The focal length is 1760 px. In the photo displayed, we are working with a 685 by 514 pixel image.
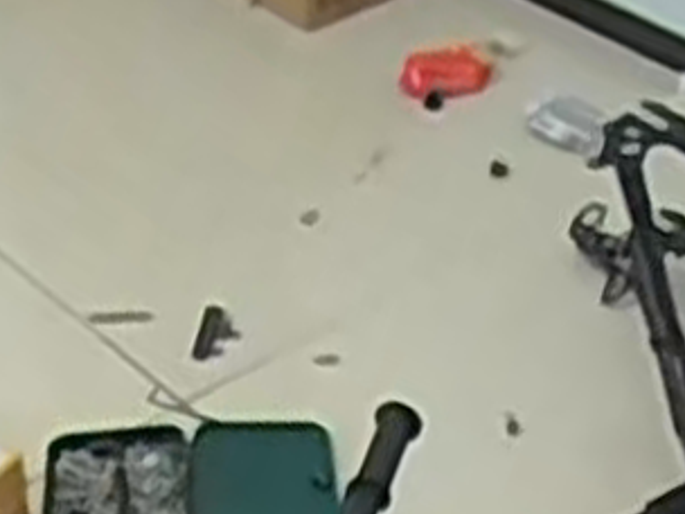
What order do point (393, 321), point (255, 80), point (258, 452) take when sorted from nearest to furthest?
point (258, 452)
point (393, 321)
point (255, 80)

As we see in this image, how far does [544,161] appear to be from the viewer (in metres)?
1.861

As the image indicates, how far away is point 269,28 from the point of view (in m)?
2.071

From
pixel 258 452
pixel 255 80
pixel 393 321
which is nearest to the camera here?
pixel 258 452

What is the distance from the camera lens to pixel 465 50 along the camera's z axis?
205.0cm

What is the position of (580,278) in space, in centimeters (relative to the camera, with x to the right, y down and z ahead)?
(23.4, 2.1, 172.9)

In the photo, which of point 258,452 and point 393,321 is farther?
point 393,321

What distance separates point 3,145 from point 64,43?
212 mm

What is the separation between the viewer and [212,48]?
2.012 m

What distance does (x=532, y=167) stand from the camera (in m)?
1.855

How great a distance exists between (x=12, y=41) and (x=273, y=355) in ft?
2.337

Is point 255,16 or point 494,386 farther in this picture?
point 255,16

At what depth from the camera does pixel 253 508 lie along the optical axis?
146.5 centimetres

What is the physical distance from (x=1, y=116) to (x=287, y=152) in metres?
0.335

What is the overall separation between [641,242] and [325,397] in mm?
320

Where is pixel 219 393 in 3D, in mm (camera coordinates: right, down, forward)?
(-112, 125, 1631)

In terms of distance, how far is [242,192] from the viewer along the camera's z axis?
1.864 meters

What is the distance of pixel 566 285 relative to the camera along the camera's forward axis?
1.720 metres

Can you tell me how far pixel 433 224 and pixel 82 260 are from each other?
1.163 ft

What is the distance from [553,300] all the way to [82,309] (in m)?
0.461

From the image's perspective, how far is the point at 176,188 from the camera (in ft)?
6.075

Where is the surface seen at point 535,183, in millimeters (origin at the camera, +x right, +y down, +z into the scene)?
(201, -77, 1836)
